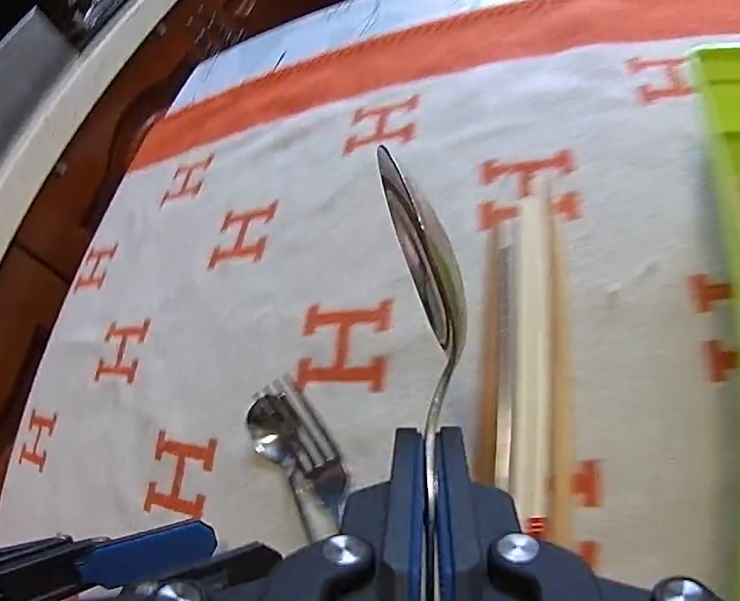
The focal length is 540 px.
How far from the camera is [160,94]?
0.592 m

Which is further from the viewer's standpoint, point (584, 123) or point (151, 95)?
point (151, 95)

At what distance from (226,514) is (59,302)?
0.359 m

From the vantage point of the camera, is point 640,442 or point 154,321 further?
point 154,321

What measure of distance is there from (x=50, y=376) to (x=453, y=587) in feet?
1.296

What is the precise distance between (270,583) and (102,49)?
1.956ft

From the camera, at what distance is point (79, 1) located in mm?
687

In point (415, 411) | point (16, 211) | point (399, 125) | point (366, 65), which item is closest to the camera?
point (415, 411)

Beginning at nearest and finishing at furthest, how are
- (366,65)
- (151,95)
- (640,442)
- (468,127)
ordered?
(640,442)
(468,127)
(366,65)
(151,95)

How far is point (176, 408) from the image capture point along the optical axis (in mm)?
276

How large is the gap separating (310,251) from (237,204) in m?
0.091

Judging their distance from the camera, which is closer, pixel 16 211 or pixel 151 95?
pixel 16 211

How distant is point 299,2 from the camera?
866 millimetres

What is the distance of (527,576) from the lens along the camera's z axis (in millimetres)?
71

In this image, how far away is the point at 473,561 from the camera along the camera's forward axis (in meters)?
0.077

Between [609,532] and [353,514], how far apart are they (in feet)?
0.342

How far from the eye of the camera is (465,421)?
0.649ft

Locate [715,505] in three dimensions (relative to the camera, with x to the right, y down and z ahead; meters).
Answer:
(0.110, 0.067, 0.138)

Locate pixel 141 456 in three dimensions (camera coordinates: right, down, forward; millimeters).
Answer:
(-130, 86, 272)

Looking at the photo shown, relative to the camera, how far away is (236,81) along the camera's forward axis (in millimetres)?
476

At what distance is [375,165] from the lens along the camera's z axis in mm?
300

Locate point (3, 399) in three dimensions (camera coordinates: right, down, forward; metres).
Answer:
(-0.342, 0.089, 0.404)

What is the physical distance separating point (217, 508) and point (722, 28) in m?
0.379
